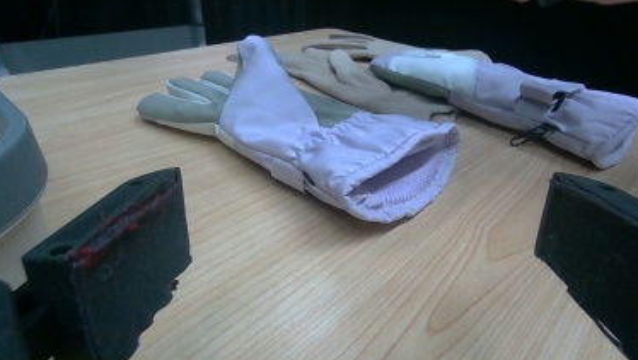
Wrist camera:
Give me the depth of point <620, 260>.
6.8cm.
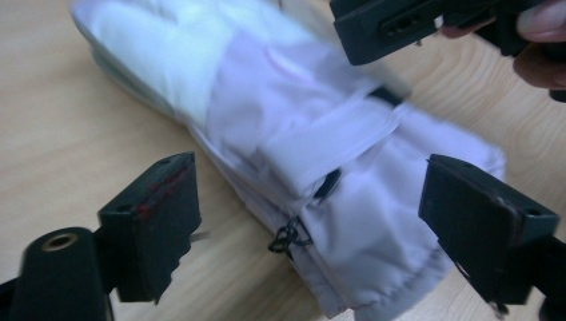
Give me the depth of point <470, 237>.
7.6cm.
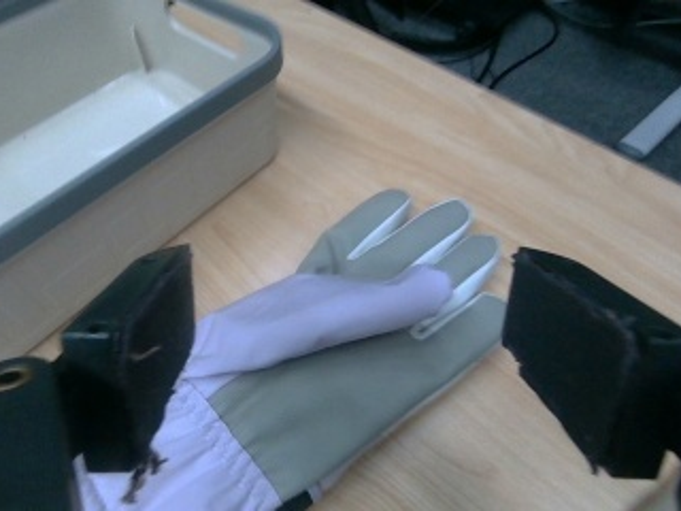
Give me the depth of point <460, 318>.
24.7cm.
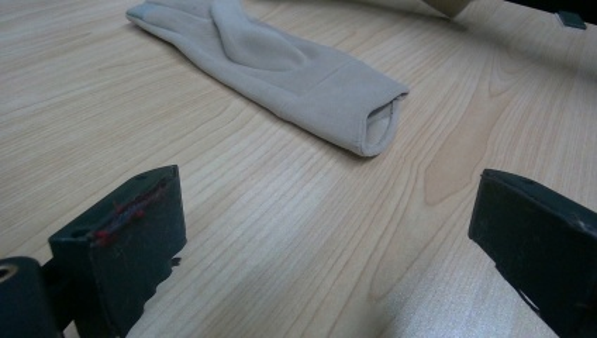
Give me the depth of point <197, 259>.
12.4cm.
